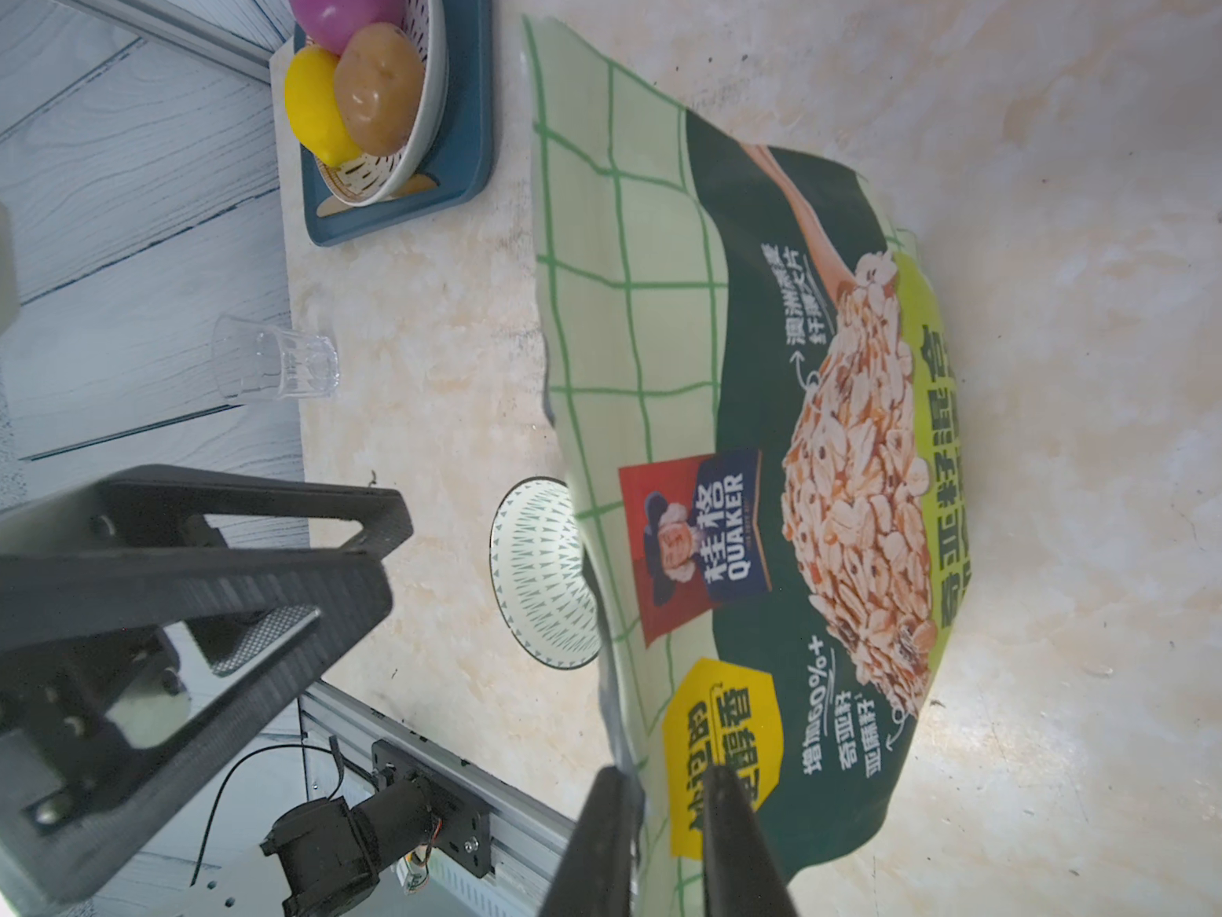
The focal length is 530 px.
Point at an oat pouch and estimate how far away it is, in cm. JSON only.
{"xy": [755, 388], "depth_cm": 12.0}
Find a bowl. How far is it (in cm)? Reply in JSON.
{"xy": [367, 181], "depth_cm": 46.7}
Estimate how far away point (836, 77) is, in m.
0.266
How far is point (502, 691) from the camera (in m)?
0.482
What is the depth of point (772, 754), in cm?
12.6
